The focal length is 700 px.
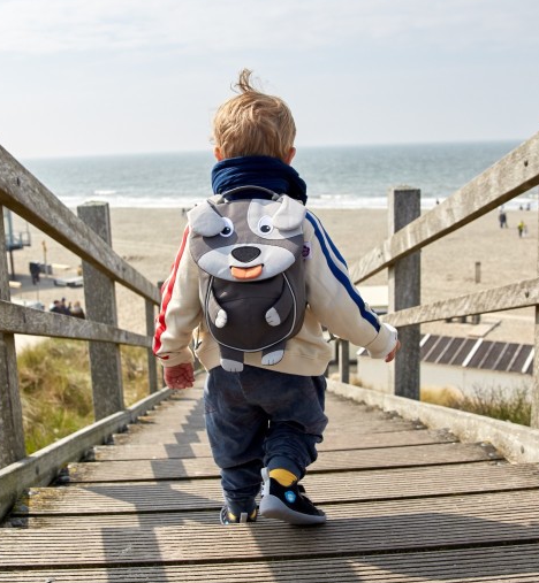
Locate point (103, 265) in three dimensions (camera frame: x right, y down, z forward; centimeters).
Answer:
(-82, -13, 344)

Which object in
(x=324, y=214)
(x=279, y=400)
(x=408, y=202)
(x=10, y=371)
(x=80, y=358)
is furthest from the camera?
(x=324, y=214)

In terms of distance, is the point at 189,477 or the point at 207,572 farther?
the point at 189,477

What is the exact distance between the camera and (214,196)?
1957 millimetres

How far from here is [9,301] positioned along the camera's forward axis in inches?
88.8

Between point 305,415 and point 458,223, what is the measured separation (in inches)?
49.3

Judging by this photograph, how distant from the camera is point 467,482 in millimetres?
2342

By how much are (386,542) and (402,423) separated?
1.99 meters

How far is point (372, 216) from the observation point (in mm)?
43918

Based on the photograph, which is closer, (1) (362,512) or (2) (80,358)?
(1) (362,512)

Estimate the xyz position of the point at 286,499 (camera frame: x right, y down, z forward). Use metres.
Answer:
(0.04, 0.55, 1.87)

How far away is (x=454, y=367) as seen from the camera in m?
9.91

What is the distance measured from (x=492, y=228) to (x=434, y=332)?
21.9 m

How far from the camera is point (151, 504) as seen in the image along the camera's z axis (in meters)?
2.29

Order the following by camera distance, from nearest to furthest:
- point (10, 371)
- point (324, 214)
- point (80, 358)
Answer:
point (10, 371) < point (80, 358) < point (324, 214)

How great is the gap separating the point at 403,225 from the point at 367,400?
1408 millimetres

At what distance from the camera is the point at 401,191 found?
392 centimetres

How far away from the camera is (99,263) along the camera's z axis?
3.39 metres

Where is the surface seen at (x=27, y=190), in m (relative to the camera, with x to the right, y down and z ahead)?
(-0.79, -0.33, 2.27)

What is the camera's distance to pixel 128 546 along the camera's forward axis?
179 cm

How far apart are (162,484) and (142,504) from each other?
0.82ft

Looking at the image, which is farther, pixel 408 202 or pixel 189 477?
pixel 408 202

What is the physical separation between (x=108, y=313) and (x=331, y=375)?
764 centimetres
